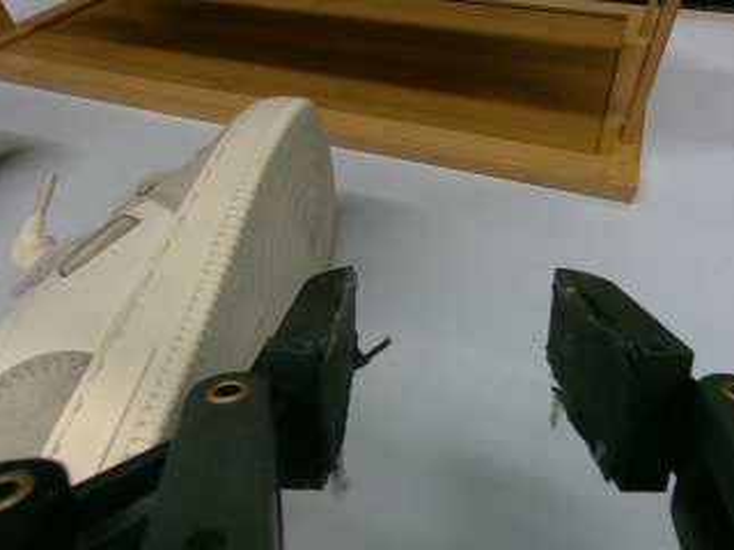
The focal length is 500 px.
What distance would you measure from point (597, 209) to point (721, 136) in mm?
99

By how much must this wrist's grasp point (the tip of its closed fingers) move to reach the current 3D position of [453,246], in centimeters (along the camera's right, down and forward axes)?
(2.0, -2.1, 10.6)

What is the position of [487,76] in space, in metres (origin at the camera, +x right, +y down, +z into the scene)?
(0.074, -0.122, 0.301)

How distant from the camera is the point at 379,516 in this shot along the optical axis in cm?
14.6

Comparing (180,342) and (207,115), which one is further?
(207,115)

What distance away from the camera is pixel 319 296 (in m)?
0.091

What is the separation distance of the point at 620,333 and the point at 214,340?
94 mm

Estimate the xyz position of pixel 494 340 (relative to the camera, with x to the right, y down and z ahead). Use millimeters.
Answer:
(48, 24, 183)

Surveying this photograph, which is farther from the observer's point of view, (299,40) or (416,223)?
(299,40)

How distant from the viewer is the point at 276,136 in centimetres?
15.4

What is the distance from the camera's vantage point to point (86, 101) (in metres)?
0.331

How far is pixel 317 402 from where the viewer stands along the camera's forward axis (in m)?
0.074

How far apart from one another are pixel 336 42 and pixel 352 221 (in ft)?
0.602

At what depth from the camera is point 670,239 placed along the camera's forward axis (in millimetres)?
207

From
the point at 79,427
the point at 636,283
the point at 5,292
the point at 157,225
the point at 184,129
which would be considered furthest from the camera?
the point at 184,129

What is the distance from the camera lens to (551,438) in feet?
0.510

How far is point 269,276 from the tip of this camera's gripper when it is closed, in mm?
66

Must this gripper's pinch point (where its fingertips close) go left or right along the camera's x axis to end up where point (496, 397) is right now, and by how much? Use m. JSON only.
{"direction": "right", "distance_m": 0.026}

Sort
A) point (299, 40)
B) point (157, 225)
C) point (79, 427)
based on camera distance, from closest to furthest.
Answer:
point (79, 427), point (157, 225), point (299, 40)

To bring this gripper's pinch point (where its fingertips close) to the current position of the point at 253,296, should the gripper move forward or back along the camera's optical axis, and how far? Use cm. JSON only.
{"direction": "forward", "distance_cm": 3.6}

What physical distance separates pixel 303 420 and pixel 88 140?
0.288m

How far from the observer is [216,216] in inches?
5.46

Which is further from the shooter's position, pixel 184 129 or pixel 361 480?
pixel 184 129

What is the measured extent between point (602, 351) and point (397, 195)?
17.3 cm

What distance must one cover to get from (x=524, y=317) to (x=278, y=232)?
0.320ft

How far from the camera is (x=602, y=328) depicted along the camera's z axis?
7.8cm

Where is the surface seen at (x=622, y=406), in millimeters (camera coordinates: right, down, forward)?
(38, 20, 71)
